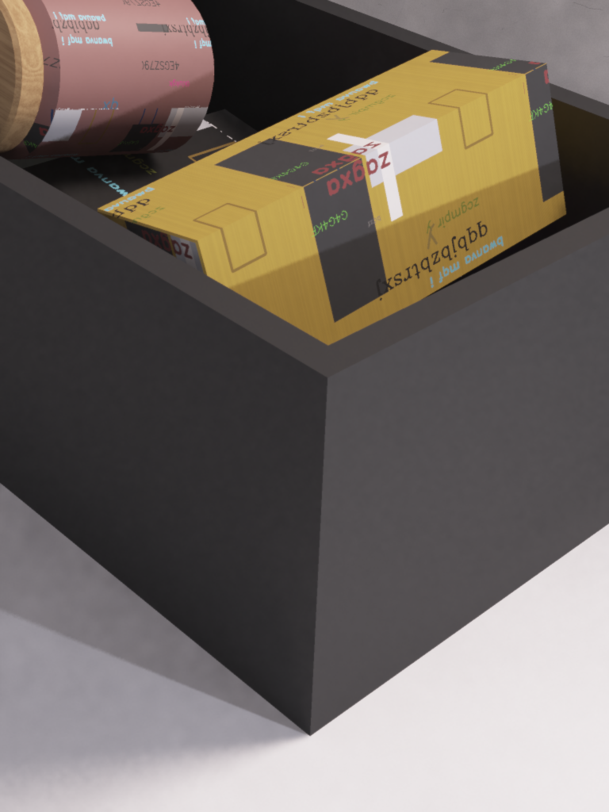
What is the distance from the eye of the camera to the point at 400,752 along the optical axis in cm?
54.8

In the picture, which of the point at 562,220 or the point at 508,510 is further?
the point at 562,220

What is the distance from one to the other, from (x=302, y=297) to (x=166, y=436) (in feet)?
0.26

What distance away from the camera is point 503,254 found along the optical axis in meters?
0.72

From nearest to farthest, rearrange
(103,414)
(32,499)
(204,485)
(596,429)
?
(204,485), (103,414), (596,429), (32,499)

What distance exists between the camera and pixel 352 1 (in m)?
0.94

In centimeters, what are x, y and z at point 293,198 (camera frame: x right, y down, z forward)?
(-0.4, -8.1, 54.5)

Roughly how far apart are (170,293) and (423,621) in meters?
0.18

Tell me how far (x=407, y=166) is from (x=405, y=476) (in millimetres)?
139

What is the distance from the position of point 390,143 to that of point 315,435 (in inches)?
6.05

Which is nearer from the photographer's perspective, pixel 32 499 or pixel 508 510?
pixel 508 510

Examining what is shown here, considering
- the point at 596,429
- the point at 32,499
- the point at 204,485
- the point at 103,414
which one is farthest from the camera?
the point at 32,499

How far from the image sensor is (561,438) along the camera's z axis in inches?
23.39

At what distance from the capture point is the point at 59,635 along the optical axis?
1.952ft

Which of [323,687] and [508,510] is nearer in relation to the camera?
[323,687]

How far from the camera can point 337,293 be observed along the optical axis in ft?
1.88

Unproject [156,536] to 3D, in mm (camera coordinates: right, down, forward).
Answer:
(-62, 54, 583)

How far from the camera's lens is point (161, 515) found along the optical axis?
574 millimetres

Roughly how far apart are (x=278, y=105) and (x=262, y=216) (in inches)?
11.11

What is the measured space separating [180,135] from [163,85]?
37 millimetres

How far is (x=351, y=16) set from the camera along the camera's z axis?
0.74m

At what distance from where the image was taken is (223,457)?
0.52m

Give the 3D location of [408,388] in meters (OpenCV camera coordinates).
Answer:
(0.037, -0.006, 0.493)
